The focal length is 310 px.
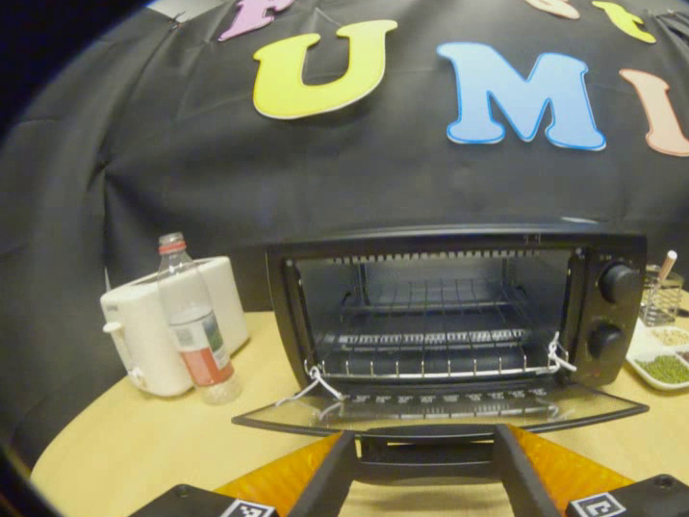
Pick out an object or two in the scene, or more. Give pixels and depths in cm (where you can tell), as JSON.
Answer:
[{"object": "white appliance", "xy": [161, 330], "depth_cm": 35.5}, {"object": "mesh cup", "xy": [659, 303]}, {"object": "white tray", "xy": [677, 361]}, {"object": "oven", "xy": [454, 306]}, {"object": "bench", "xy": [117, 446]}, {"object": "wire rack", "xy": [430, 340]}]

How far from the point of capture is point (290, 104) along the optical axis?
1.966 feet

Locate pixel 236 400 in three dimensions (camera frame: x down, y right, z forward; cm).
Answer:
(20.5, -15.6, 35.5)

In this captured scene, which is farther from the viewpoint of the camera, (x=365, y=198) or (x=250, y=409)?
(x=365, y=198)

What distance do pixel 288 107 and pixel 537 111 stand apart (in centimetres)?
52.3

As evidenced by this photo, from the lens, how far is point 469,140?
53.2 cm

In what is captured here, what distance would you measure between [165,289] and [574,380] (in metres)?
0.463

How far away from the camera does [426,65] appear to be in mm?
535

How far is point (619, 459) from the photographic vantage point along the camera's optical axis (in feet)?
0.405

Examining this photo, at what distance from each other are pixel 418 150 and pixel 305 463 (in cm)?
59.3

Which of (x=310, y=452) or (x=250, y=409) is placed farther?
(x=250, y=409)

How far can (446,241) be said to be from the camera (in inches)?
9.01

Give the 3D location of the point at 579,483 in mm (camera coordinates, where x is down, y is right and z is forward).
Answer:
(84, 73, 51)

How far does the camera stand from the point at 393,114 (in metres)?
0.563

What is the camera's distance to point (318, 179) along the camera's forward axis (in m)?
0.616

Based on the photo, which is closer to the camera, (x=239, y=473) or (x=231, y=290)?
(x=239, y=473)

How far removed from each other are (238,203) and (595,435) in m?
0.752

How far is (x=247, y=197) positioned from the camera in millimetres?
653
